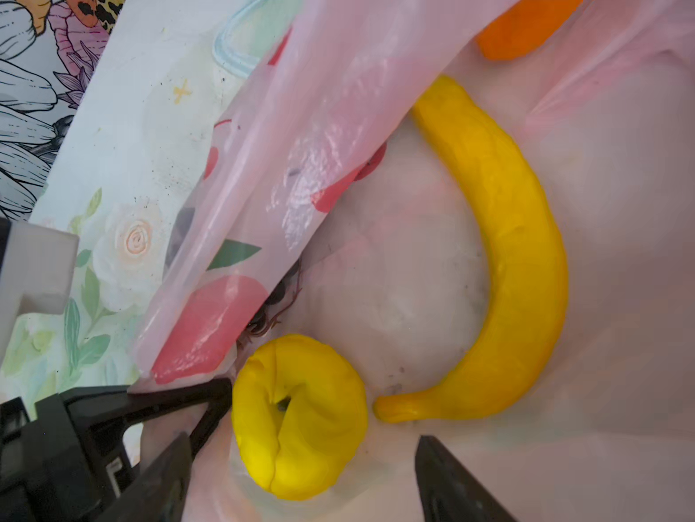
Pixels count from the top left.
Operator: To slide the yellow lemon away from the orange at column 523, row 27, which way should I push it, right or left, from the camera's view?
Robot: left
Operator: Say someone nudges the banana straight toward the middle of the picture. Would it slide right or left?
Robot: left
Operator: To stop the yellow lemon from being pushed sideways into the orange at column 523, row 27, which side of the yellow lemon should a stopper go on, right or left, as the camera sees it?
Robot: right
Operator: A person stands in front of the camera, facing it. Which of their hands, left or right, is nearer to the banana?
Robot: left
